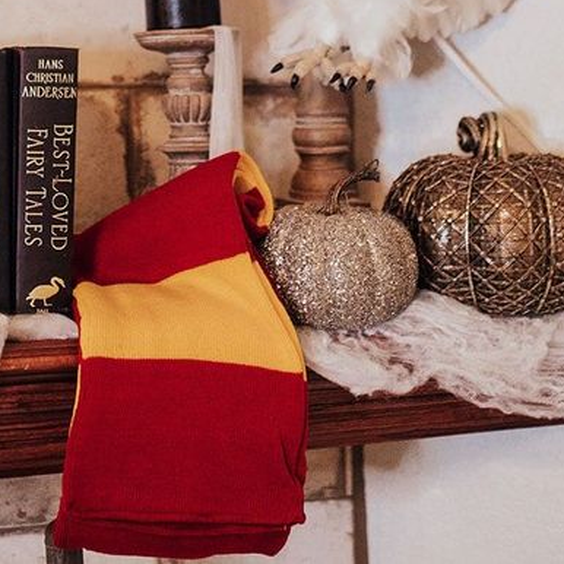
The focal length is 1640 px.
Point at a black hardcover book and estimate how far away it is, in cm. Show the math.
Position in the image: (44, 178)
Opposite edges: (41, 310), (47, 47)
Size in the image = √((47 − 41)² + (310 − 47)²) = 263 px
True size ≈ 23.2 cm
Depth = focal length × true size ÷ size in the image = 1640 × 23.2 ÷ 263 = 144.7 cm
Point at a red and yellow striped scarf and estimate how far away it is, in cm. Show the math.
Position in the image: (184, 379)
Opposite edges: (178, 557), (190, 171)
Size in the image = √((190 − 178)² + (557 − 171)²) = 386 px
True size ≈ 31.5 cm
Depth = focal length × true size ÷ size in the image = 1640 × 31.5 ÷ 386 = 133.8 cm
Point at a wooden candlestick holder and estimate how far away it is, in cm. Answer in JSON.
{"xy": [313, 95], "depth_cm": 169.0}
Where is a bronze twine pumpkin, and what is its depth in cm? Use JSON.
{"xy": [504, 224], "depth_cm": 143.1}
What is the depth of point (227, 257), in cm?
142.5
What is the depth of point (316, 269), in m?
1.406
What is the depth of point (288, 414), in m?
1.335
